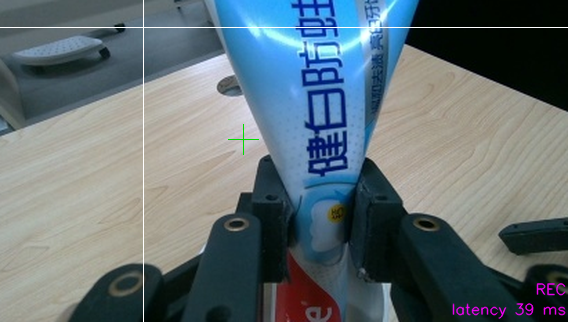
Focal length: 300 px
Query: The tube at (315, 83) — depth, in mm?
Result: 73 millimetres.
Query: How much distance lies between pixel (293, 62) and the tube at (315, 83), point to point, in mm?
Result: 7 millimetres.
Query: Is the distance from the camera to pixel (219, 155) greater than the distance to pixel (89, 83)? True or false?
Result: False.
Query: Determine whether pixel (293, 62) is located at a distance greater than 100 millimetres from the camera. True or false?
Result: False.
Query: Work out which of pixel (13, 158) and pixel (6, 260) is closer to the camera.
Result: Pixel (6, 260).
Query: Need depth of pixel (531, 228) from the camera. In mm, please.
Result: 199 millimetres.
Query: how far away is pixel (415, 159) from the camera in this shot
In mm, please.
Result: 282 millimetres.
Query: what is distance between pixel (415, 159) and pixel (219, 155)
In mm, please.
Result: 190 millimetres.
